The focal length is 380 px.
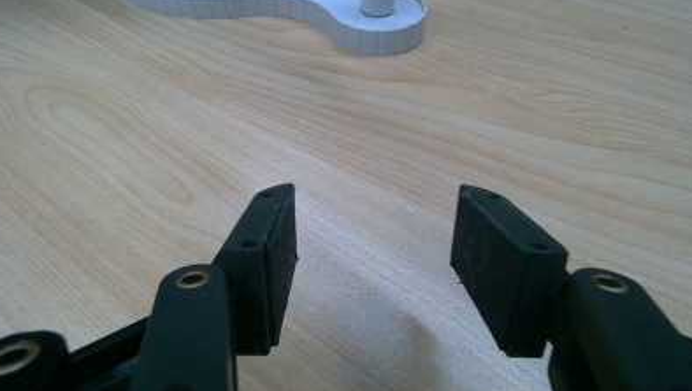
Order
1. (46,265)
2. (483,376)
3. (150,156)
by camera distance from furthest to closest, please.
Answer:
(150,156)
(46,265)
(483,376)

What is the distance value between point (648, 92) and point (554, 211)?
110 mm

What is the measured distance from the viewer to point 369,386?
109 millimetres

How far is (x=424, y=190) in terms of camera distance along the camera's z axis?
15.6cm

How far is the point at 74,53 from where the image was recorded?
0.217 m

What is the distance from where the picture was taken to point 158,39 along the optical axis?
0.227 m

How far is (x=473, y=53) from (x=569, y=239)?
127 mm

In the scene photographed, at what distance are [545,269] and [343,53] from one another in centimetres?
17.9

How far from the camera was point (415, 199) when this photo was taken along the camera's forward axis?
15.3cm

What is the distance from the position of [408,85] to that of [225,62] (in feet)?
0.333

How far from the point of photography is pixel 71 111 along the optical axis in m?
0.185

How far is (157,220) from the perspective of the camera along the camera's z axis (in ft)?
0.475

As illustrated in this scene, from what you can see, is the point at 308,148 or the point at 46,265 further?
the point at 308,148

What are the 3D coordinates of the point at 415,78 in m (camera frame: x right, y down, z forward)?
(0.037, -0.063, 0.205)

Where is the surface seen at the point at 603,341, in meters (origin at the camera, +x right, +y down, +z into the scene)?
(0.037, 0.021, 0.055)

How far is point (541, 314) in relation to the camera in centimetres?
7.4

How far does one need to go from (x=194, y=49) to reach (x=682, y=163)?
9.90 inches

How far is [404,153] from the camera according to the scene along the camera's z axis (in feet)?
0.554

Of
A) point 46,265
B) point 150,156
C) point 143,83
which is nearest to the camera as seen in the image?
point 46,265

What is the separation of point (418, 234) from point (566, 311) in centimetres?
7.7

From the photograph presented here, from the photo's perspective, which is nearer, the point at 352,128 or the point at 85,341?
the point at 85,341

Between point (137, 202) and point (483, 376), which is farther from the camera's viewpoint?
point (137, 202)

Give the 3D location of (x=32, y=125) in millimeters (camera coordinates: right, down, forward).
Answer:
(-148, -33, 178)
